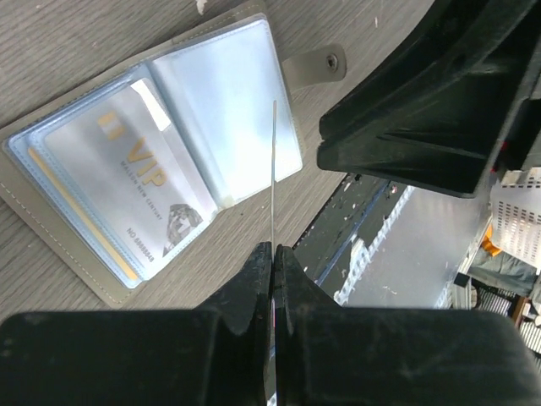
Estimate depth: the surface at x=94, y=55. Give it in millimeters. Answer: The surface at x=94, y=55 lies at roughly 164 millimeters from the camera.
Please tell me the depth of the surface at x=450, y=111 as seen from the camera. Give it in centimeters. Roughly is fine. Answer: The depth of the surface at x=450, y=111 is 16 centimeters.
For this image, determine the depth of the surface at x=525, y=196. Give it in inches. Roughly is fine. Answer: The distance from the camera to the surface at x=525, y=196 is 27 inches.
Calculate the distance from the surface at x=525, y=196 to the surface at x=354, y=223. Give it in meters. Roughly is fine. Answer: The Euclidean distance from the surface at x=525, y=196 to the surface at x=354, y=223 measures 0.50 meters.
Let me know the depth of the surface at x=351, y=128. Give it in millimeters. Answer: Along the camera's viewing axis, the surface at x=351, y=128 is 179 millimeters out.
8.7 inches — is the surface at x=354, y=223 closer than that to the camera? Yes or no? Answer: no
